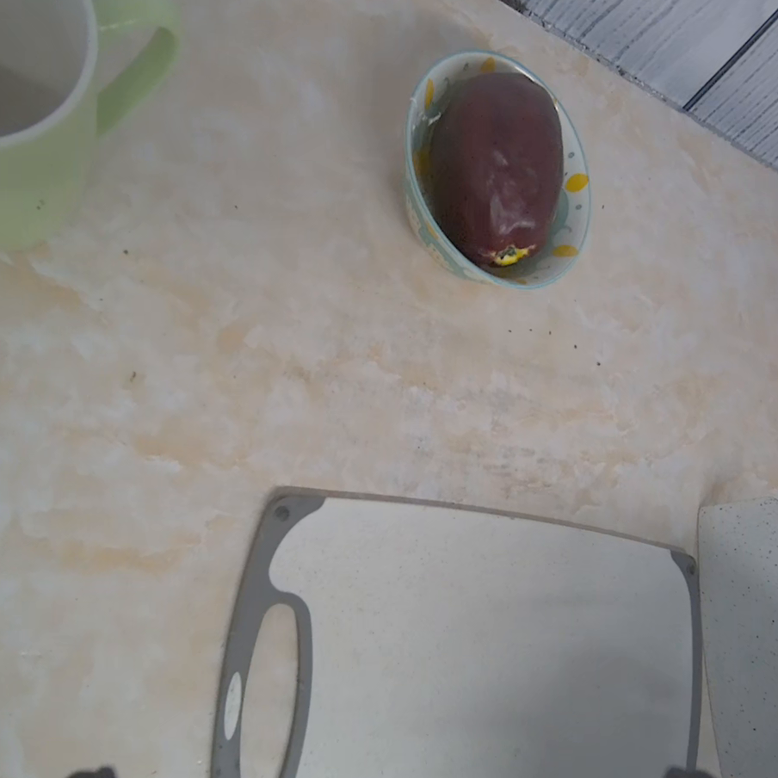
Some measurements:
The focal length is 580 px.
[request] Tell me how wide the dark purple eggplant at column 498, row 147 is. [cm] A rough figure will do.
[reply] 7
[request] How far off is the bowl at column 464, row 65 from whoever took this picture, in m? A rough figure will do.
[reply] 0.30
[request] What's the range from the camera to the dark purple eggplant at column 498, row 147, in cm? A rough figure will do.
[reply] 28
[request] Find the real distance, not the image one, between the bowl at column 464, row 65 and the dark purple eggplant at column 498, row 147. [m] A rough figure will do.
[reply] 0.05
